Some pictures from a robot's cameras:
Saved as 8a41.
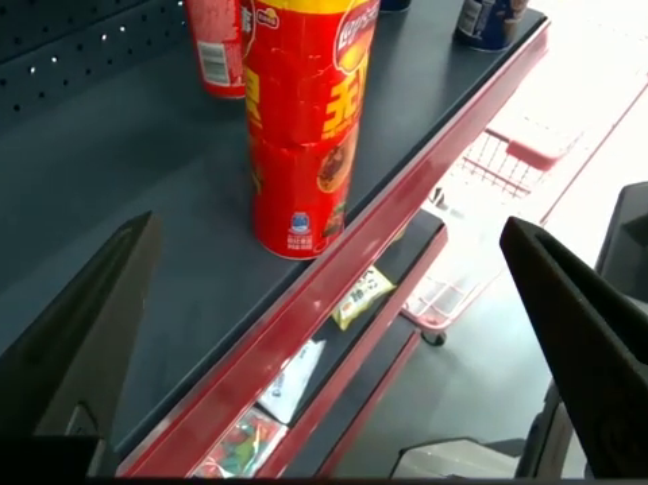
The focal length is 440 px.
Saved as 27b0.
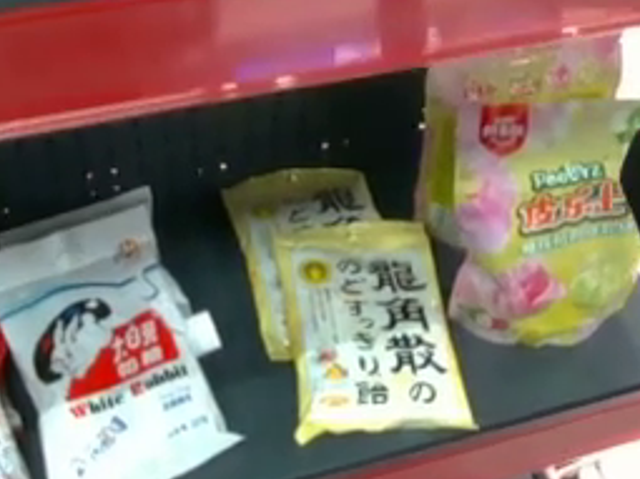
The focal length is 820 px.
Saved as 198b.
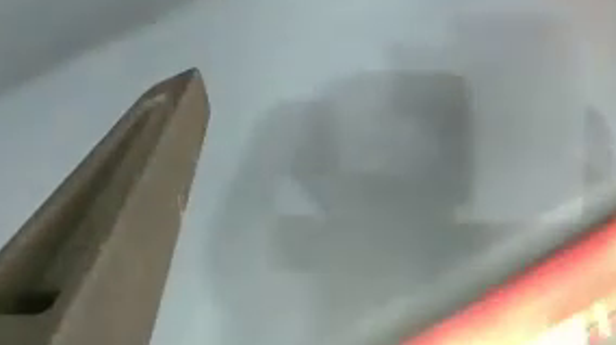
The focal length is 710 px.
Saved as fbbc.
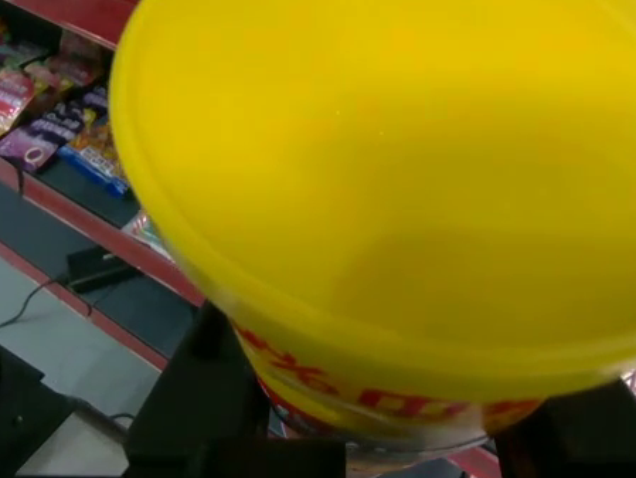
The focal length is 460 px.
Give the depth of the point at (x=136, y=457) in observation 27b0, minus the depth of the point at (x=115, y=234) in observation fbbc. -14.9 cm.
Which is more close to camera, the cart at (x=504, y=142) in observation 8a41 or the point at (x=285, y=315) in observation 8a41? The point at (x=285, y=315) in observation 8a41.
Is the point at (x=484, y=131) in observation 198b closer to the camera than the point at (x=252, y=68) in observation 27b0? Yes.
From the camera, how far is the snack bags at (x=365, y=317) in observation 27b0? Approx. 65.4 cm.
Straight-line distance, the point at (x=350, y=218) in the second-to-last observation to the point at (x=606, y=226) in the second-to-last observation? Approx. 8.3 cm.
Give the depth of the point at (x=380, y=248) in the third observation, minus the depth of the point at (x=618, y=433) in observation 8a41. 14.1 cm.
